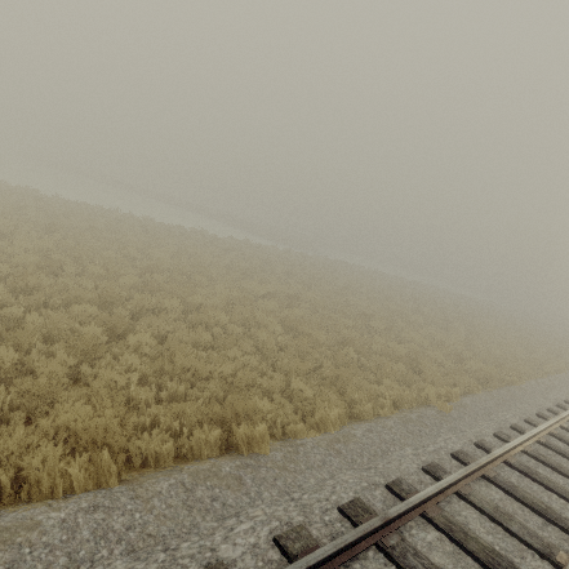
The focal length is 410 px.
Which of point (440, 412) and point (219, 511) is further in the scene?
point (440, 412)

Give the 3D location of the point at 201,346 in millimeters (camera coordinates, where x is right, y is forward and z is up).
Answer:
(-2019, 10211, -1464)

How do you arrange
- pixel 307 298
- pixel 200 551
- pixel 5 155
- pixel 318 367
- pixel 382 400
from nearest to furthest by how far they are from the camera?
pixel 200 551 < pixel 382 400 < pixel 318 367 < pixel 307 298 < pixel 5 155

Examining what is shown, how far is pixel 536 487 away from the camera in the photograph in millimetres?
7480

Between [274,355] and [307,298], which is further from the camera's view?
[307,298]

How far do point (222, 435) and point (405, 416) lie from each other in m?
4.38

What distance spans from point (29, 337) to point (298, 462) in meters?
5.04

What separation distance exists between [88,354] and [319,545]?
17.3 ft

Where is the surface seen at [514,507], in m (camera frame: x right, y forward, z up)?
(3.43, 6.60, -3.30)

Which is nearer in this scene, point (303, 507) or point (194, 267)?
point (303, 507)

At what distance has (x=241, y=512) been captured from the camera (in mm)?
4913

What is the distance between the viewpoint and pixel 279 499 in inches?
208

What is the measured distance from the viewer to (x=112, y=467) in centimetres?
494

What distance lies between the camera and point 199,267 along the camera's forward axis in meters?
17.3

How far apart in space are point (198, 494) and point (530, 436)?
24.4ft

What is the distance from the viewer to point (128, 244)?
18923 millimetres

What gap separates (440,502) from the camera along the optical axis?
6.13 metres

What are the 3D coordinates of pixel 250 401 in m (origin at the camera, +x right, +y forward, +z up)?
(-0.61, 7.66, -2.07)

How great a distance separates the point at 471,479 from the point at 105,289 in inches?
381

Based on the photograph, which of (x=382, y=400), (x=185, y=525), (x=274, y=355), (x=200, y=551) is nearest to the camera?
(x=200, y=551)

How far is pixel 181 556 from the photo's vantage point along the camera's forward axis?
4.00m

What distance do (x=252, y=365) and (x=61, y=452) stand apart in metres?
5.26
